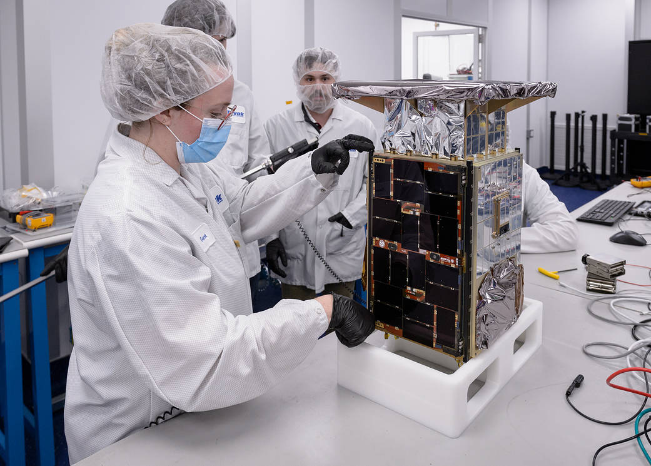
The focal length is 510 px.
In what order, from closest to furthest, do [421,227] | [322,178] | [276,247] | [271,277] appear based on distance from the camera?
[421,227] < [322,178] < [276,247] < [271,277]

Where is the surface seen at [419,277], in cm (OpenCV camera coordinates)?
(19, 9, 106)

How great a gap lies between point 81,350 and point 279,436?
1.45 ft

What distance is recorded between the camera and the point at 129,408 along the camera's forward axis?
105cm

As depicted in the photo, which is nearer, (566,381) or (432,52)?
(566,381)

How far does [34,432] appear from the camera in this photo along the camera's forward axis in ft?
6.70

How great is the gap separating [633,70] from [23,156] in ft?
20.3

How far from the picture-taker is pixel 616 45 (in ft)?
21.5

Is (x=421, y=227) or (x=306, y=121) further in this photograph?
(x=306, y=121)

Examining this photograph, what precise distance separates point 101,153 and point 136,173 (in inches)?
65.0

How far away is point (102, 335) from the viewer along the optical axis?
3.39 feet

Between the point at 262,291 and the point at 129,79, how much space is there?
2.50 metres

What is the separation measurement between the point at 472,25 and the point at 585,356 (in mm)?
5367

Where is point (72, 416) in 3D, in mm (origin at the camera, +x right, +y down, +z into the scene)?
(-533, 387, 1084)

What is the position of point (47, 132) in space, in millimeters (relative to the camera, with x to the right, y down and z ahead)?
(-1375, -494, 2537)

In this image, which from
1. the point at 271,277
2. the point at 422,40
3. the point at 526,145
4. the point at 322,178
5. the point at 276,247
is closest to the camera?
the point at 322,178

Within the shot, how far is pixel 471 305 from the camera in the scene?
3.32 feet

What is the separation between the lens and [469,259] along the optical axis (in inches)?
38.8

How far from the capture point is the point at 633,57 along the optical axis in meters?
5.85

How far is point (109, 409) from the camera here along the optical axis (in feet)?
3.49

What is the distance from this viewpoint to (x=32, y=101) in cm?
246

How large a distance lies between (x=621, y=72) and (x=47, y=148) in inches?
265

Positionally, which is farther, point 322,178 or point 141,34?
point 322,178
